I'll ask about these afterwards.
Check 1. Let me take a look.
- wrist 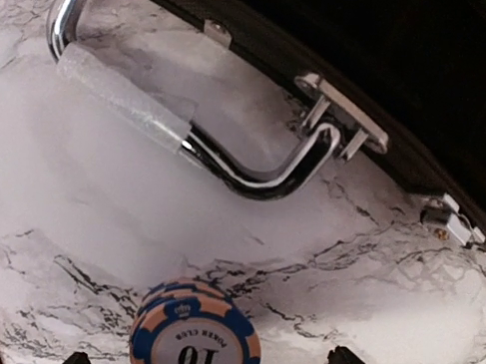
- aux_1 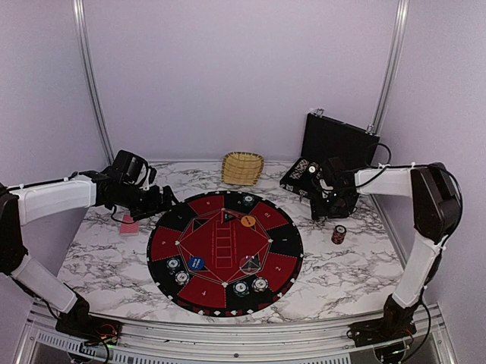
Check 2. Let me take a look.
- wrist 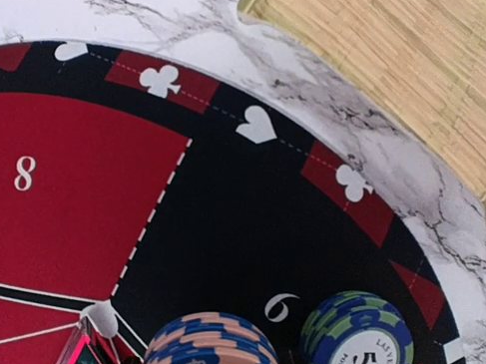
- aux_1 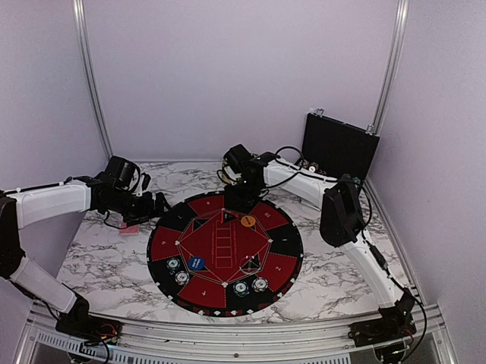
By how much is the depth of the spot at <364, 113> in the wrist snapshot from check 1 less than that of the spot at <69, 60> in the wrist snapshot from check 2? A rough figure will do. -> 1 inch
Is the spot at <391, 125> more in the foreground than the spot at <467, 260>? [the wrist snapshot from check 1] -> yes
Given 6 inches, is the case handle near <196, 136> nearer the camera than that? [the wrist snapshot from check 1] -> yes
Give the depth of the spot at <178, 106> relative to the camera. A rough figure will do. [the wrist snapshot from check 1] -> 4 inches
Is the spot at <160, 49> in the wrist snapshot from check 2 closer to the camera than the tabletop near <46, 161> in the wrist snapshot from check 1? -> no
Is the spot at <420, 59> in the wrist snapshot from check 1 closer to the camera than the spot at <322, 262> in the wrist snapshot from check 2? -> yes
